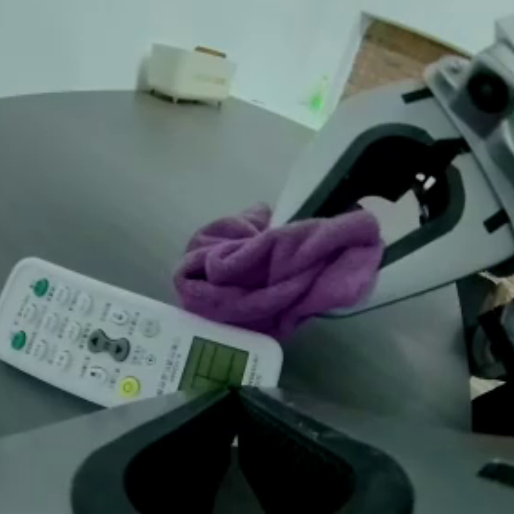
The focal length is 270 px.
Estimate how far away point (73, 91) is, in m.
0.523
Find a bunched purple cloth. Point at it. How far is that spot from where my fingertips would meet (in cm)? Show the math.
Where the fingertips would meet: pixel (245, 381), depth ≈ 11.0 cm
Bunched purple cloth: pixel (276, 269), depth ≈ 10.3 cm
Ahead = object depth - fingertip depth = 10.3 - 11.0 = -0.7 cm
Right of the fingertips ≈ 1.1 cm
Down from the fingertips ≈ -4.8 cm
Straight-line distance = sqrt(ahead^2 + right^2 + down^2) = sqrt((-0.7)^2 + 1.1^2 + (-4.8)^2) = 5.0 cm
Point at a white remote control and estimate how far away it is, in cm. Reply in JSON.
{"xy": [118, 335], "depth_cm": 10.6}
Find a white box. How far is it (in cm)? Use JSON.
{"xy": [184, 71], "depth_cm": 56.9}
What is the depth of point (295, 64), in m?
1.201
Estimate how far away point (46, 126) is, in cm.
32.7
